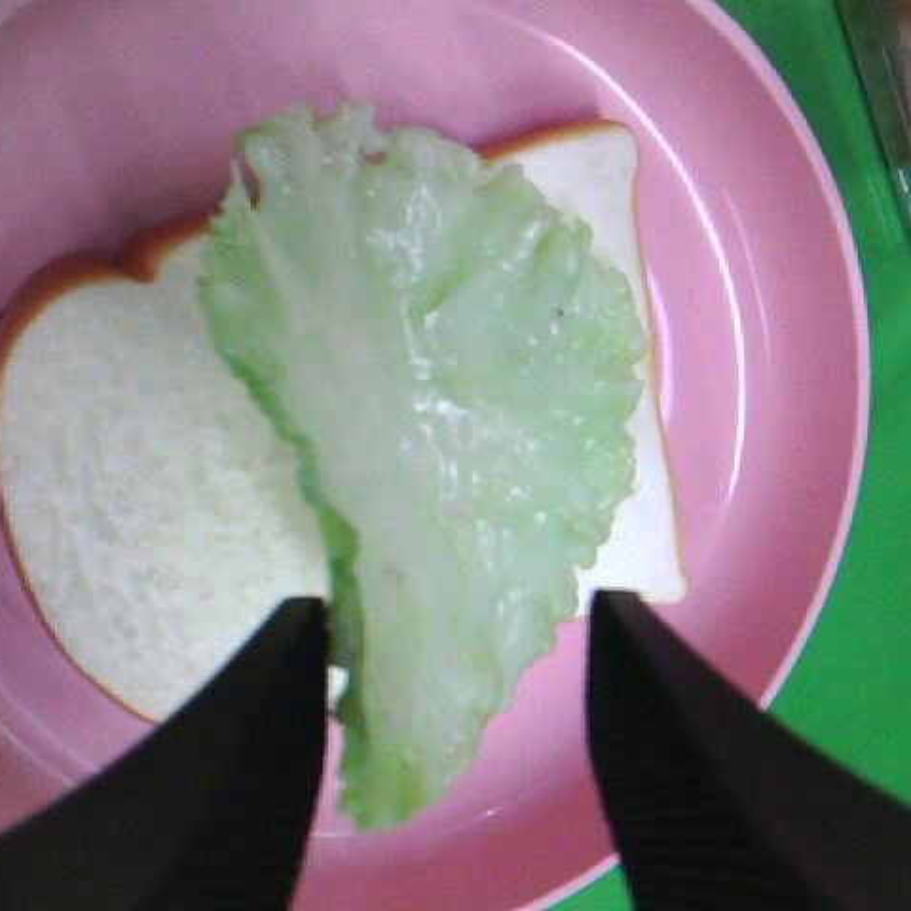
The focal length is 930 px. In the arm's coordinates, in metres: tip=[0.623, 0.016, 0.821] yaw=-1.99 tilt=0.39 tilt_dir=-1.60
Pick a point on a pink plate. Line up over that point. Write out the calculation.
Pink plate: at (67, 124)
Where the gripper would land: (447, 654)
Offset right in the image: about -0.042 m
Offset up in the image: about 0.069 m
Image right, in the arm's axes = (cos(yaw), sin(yaw)) = (cos(-1.99), sin(-1.99)) = (-0.407, -0.913)
Image up, in the arm's axes = (-sin(yaw), cos(yaw)) = (0.913, -0.407)
Move = offset right * image right + offset up * image up = -0.042 * (-0.407, -0.913) + 0.069 * (0.913, -0.407) = (0.080, 0.010) m
Target = tip + move = (0.623, 0.016) + (0.080, 0.010) = (0.703, 0.026) m
Length of the move = sqrt(0.080^2 + 0.010^2) = 0.081 m
Already lined up (within 0.02 m)? 0.081 >= 0.02, so no
